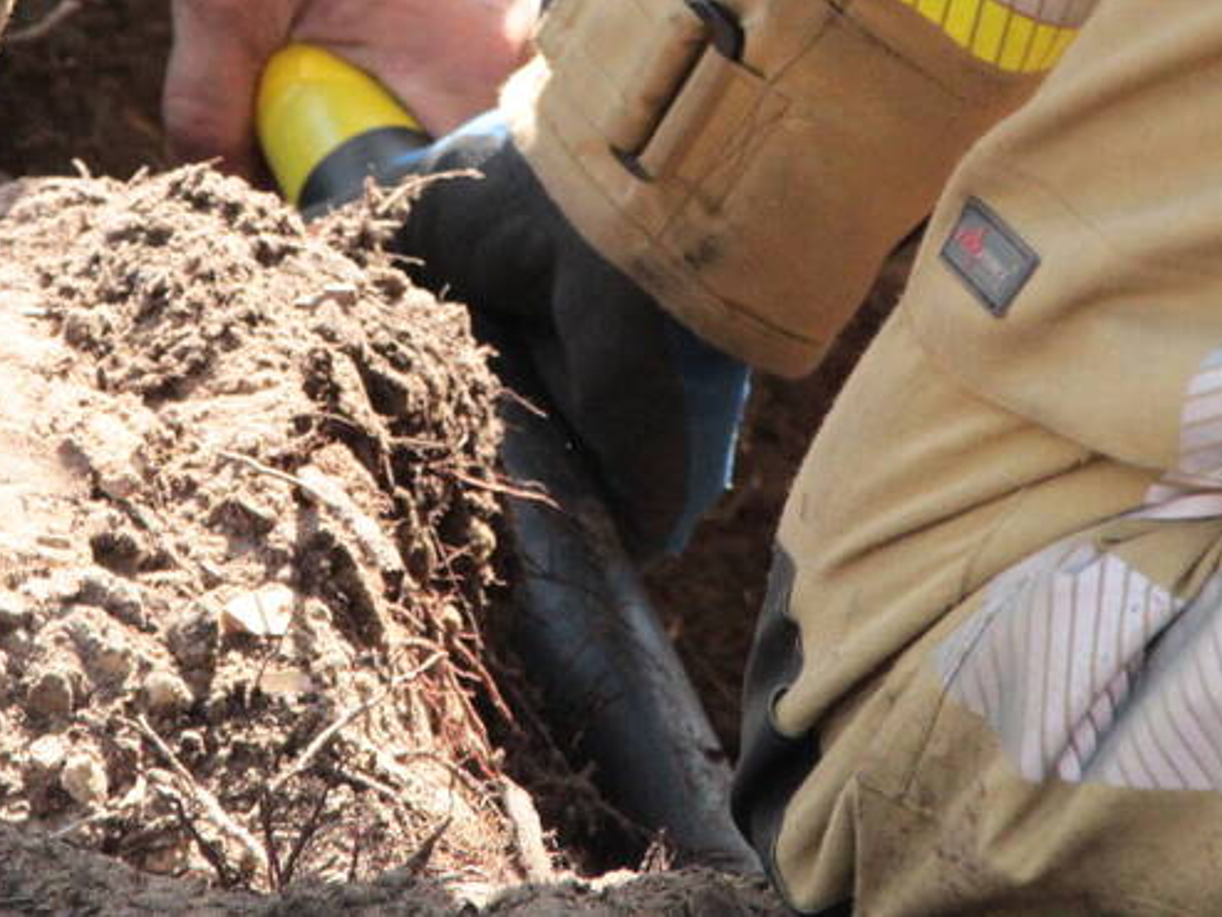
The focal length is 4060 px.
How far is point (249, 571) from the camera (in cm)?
134.4
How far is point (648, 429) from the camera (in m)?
1.481
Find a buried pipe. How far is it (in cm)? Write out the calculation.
Position in the image: (544, 516)
Edges: (293, 45), (720, 868)
Size in the image = sqrt((720 - 293)**2 + (868 - 45)**2) = 927 px
True size ~ 33.8 cm
Distance from the camera = focal length * true size / size in the image = 4060 * 33.8 / 927 = 148.0 cm
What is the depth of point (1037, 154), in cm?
111.5
